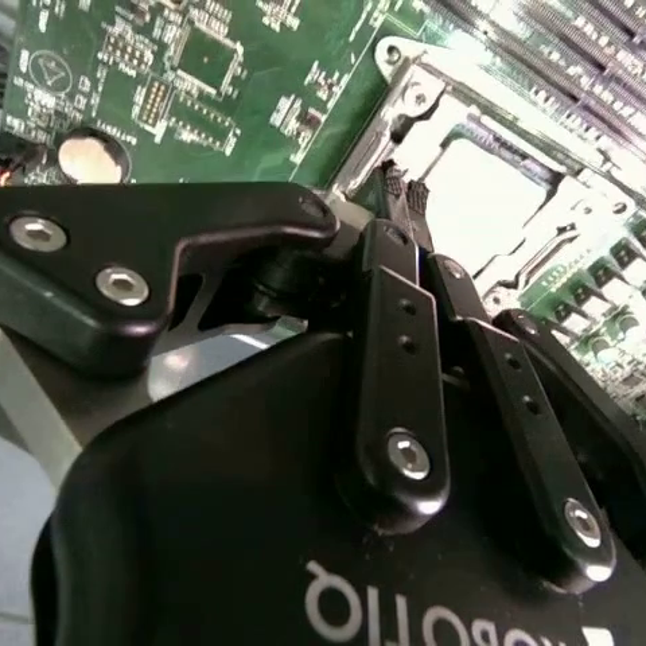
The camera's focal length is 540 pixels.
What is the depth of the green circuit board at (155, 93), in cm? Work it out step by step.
Real size ≈ 11.7 cm
Opposite edges: (6, 93), (382, 93)
Apparent size = 382 - 6 = 376 px
Distance = focal length * real size / apparent size = 540 * 11.7 / 376 = 16.8 cm
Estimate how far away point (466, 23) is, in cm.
14.5
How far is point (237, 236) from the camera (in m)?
0.099
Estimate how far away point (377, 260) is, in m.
0.112
